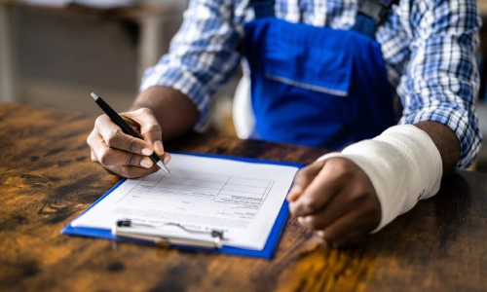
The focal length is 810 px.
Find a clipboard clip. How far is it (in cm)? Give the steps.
Position in the image: (166, 239)
Edge pixels: (112, 228), (221, 240)
Size in pixels = sqrt((221 - 112)^2 + (240 - 228)^2) = 110 px
Real size: about 11.3 cm
Distance from the camera = focal length * real size / size in pixels = 810 * 11.3 / 110 = 83.2 cm
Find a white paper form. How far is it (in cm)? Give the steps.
Position in the image: (201, 199)
Edge pixels: (72, 224), (286, 193)
Size in pixels = sqrt((286 - 72)^2 + (224 - 193)^2) = 216 px
Real size: about 24.9 cm
Distance from the camera = focal length * real size / size in pixels = 810 * 24.9 / 216 = 93.4 cm
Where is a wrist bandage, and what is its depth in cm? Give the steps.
Position in the image: (397, 167)
Edge pixels: (357, 142), (436, 192)
Size in pixels = sqrt((436 - 357)^2 + (192 - 142)^2) = 93 px
Real size: about 10.3 cm
Distance from the camera = focal length * real size / size in pixels = 810 * 10.3 / 93 = 89.7 cm
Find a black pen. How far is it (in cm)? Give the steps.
Position in the image: (126, 127)
Edge pixels: (92, 92), (169, 173)
Size in pixels = sqrt((169 - 92)^2 + (173 - 92)^2) = 112 px
Real size: about 14.0 cm
Distance from the camera = focal length * real size / size in pixels = 810 * 14.0 / 112 = 101.2 cm
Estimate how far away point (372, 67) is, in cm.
130.5
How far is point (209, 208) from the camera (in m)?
0.91
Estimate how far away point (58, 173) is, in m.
1.01
